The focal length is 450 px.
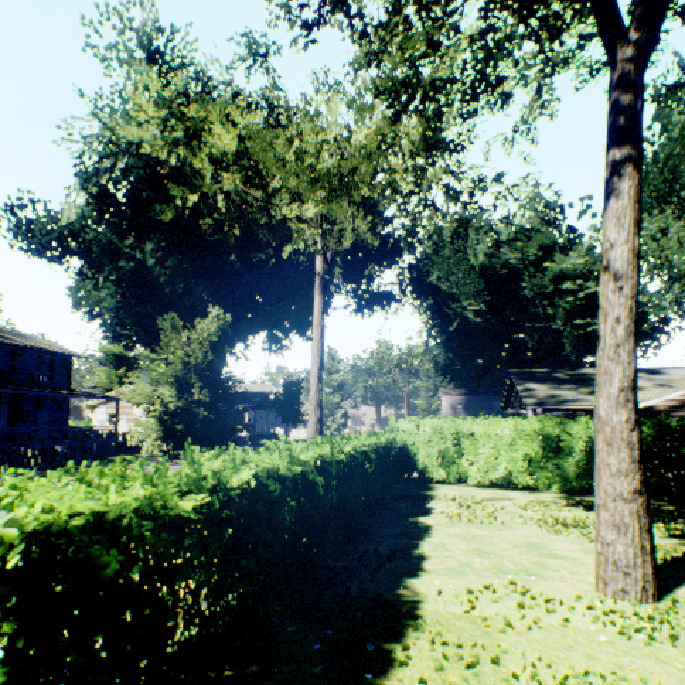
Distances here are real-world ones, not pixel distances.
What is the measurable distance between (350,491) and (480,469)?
1098 cm

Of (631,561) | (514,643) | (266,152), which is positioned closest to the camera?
(514,643)

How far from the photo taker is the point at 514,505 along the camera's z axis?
47.9ft

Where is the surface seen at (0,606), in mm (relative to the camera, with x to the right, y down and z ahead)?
(-1597, 1236, 1945)

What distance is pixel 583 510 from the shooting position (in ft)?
46.6

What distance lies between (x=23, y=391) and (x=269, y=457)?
30068mm

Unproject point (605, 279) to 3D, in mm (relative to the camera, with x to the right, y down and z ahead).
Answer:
(4338, -997, 7839)

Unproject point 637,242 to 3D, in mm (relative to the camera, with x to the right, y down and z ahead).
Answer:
(4762, -1567, 7732)

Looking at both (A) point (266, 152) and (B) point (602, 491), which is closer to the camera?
(B) point (602, 491)

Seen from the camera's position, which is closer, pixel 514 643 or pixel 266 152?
pixel 514 643

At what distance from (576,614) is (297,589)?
3.94m

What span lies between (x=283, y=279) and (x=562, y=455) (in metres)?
31.8

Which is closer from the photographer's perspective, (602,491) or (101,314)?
(602,491)

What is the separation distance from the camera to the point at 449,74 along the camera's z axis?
15573mm

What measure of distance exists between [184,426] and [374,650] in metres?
6.38

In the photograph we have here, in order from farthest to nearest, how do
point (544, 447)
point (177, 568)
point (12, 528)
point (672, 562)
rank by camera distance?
point (544, 447)
point (672, 562)
point (177, 568)
point (12, 528)

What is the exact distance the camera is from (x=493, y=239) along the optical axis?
160ft

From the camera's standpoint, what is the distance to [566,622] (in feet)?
19.5

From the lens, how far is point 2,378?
3170 cm

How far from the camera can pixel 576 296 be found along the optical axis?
147ft

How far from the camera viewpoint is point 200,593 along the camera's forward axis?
5437mm

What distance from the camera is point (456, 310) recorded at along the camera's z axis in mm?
44908

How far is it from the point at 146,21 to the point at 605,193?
110 feet
